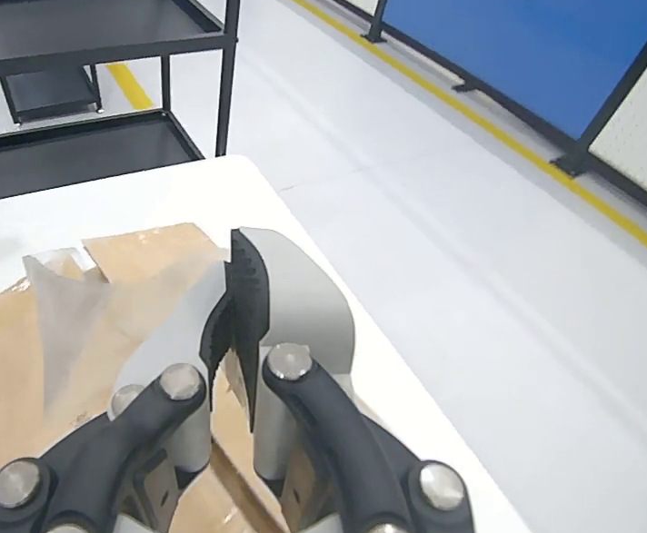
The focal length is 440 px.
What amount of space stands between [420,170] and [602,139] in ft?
2.808

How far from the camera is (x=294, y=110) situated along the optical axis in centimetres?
207.0

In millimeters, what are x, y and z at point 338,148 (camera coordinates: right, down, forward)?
(55, -488, 1938)

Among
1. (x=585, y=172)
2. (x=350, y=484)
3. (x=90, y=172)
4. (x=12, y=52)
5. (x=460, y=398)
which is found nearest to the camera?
(x=350, y=484)

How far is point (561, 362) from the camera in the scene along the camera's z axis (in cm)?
148.7

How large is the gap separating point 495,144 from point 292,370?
7.903 feet

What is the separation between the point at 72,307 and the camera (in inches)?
12.02

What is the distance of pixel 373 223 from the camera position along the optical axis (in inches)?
65.70

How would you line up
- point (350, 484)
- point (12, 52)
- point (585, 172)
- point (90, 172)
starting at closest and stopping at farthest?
point (350, 484) < point (12, 52) < point (90, 172) < point (585, 172)

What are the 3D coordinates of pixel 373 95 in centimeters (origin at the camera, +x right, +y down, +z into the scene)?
(25.2, -86.6, 232.8)

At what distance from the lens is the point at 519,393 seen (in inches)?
53.94

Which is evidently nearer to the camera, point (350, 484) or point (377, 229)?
point (350, 484)

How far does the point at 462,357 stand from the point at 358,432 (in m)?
1.399

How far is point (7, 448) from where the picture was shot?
24.5 centimetres

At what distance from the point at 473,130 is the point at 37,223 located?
218.7 cm

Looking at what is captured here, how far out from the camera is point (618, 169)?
210.1 cm

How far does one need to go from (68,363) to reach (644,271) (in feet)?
6.952

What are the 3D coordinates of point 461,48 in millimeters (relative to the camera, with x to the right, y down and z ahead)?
(750, -1168, 2464)

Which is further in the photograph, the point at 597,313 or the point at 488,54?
the point at 488,54

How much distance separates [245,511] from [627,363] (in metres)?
1.640

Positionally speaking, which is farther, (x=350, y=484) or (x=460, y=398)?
(x=460, y=398)

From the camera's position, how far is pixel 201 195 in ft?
2.207

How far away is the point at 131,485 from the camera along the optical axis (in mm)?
68
